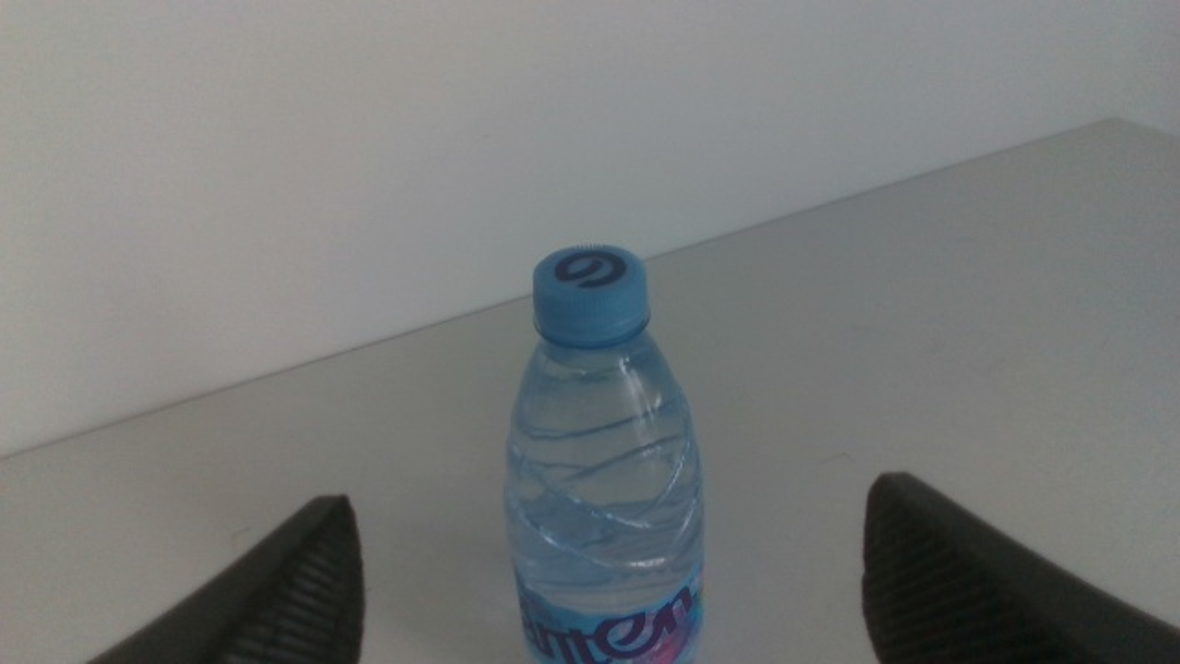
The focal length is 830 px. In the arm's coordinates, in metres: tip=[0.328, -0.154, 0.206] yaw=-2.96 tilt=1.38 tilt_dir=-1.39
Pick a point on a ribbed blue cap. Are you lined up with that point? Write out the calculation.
Ribbed blue cap: at (592, 277)
Spot straight below the gripper: below the picture
Offset right in the picture ≈ -0.003 m
Offset up in the picture ≈ 0.114 m
Picture right, in the arm's axes = (cos(yaw), sin(yaw)) = (cos(-2.96), sin(-2.96)) = (-0.984, -0.181)
Picture up, in the arm's axes = (-sin(yaw), cos(yaw)) = (0.181, -0.984)
Move = offset right × picture right + offset up × picture up = -0.003 × (-0.984, -0.181) + 0.114 × (0.181, -0.984) = (0.024, -0.112) m
Goal = tip + move = (0.328, -0.154) + (0.024, -0.112) = (0.352, -0.266) m
Distance to move = √(0.024² + (-0.112)²) = 0.115 m
Lined up (within 0.02 m)? 0.115 ≥ 0.02, so no
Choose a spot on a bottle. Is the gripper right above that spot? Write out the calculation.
Bottle: at (603, 508)
Spot straight below the gripper: below the picture
Offset right in the picture ≈ -0.003 m
Offset up in the picture ≈ 0.096 m
Picture right, in the arm's axes = (cos(yaw), sin(yaw)) = (cos(-2.96), sin(-2.96)) = (-0.984, -0.181)
Picture up, in the arm's axes = (-sin(yaw), cos(yaw)) = (0.181, -0.984)
Move = offset right × picture right + offset up × picture up = -0.003 × (-0.984, -0.181) + 0.096 × (0.181, -0.984) = (0.020, -0.094) m
Goal = tip + move = (0.328, -0.154) + (0.020, -0.094) = (0.348, -0.248) m
Distance to move = √(0.020² + (-0.094)²) = 0.096 m
Lined up (within 0.02 m)? 0.096 ≥ 0.02, so no
